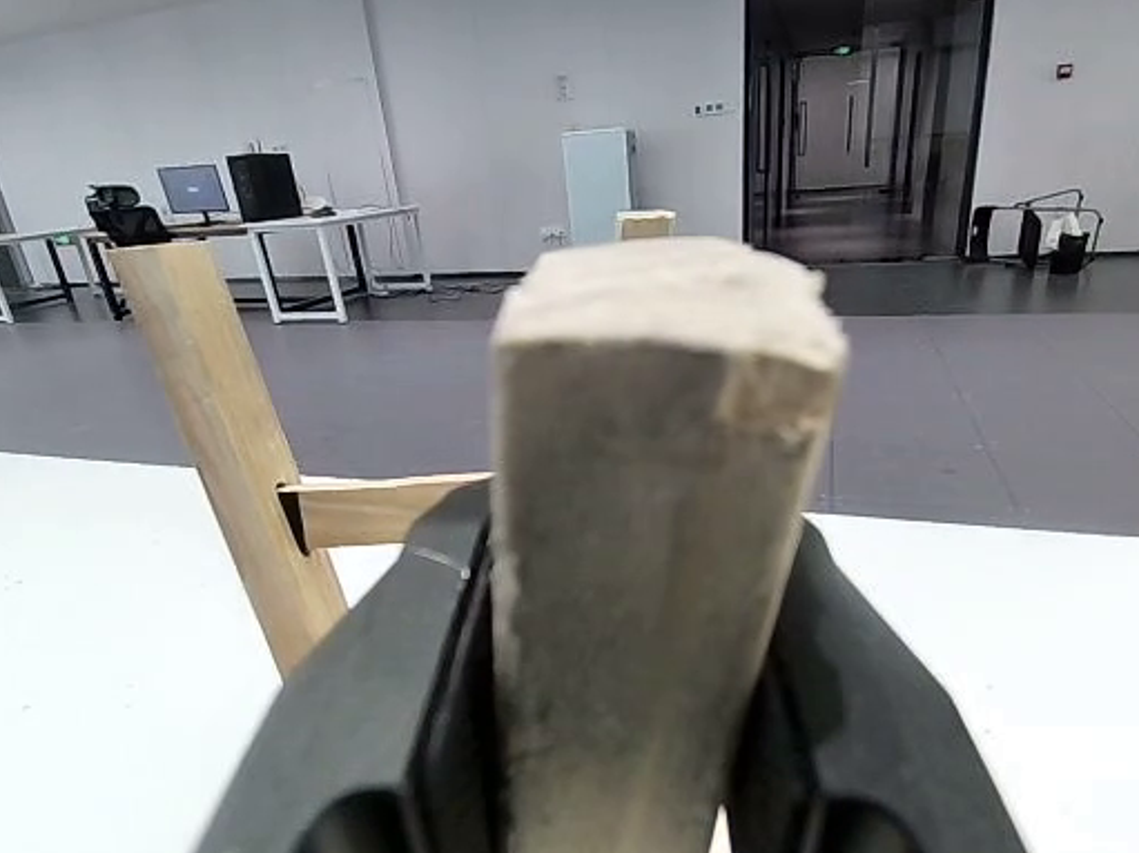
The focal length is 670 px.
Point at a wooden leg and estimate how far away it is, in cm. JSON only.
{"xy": [669, 366], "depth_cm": 5.2}
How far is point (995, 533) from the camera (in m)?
0.41
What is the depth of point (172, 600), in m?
0.41
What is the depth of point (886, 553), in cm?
39.9
